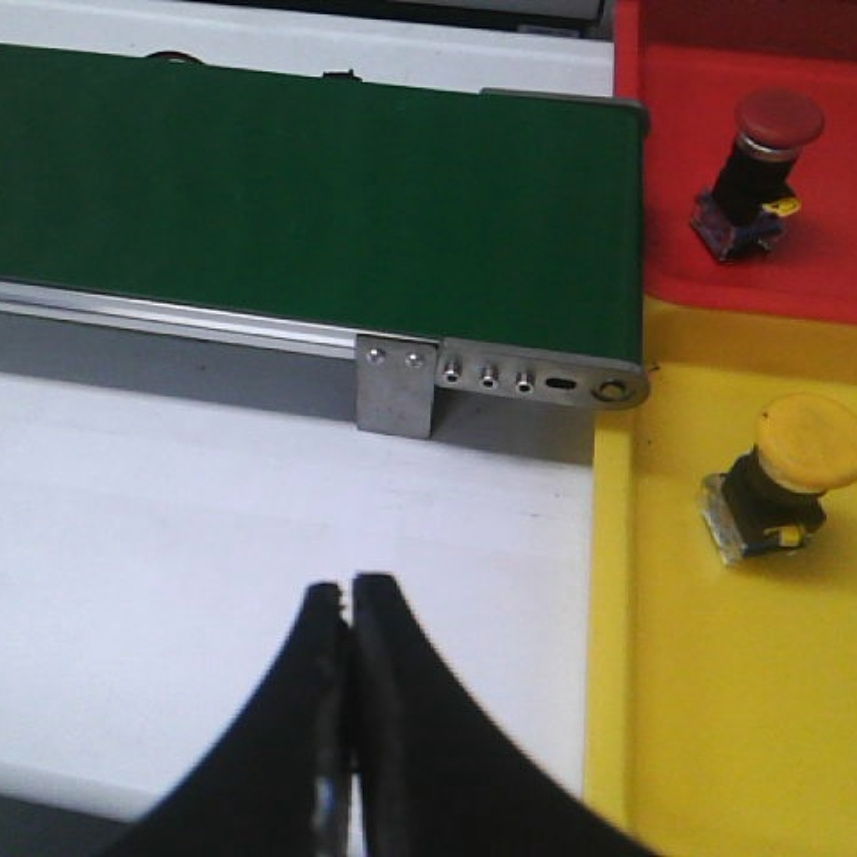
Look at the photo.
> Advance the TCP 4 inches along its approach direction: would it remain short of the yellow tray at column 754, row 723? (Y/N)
Y.
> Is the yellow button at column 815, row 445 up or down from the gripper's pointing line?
It's down.
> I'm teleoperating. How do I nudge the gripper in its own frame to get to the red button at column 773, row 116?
Using the gripper's own axes, the move from the fingertips to the red button at column 773, row 116 is 18.7 centimeters to the right, 5.4 centimeters up and 31.9 centimeters forward.
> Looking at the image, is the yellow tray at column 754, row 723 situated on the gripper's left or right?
I'd say right.
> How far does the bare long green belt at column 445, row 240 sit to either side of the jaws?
Close to 3.8 centimeters to the right.
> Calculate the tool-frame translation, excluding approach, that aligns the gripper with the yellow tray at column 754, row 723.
Move the gripper 14.7 centimeters to the right and 15.2 centimeters down.
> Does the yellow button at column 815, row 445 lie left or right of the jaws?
Right, no doubt.
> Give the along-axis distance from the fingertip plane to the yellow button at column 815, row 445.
18.3 centimeters in the pointing direction.
